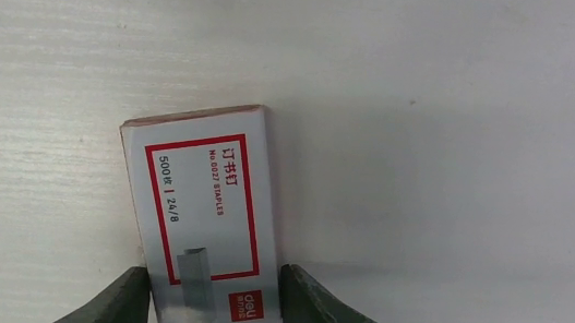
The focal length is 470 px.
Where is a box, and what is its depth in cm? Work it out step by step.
Position in the image: (195, 153)
Edge pixels: (140, 231), (272, 217)
Apparent size = √((272 - 140)² + (231 - 217)²) = 133 px
True size ≈ 3.8 cm
Depth = focal length × true size / apparent size = 470 × 3.8 / 133 = 13.4 cm
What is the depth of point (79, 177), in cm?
14.1
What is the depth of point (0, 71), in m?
0.131
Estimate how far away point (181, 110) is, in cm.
13.4
